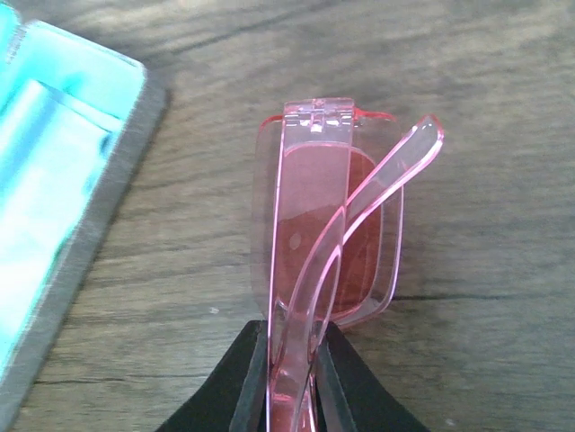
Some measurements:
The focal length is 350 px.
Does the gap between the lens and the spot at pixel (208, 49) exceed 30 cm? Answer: no
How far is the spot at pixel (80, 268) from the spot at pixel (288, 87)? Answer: approximately 10.3 cm
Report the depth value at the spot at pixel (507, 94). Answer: approximately 10.6 cm
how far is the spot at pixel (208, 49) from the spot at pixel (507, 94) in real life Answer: approximately 10.6 cm
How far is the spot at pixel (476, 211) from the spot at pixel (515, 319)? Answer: approximately 3.2 cm
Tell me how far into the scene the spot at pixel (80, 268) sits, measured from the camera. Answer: approximately 13.2 cm
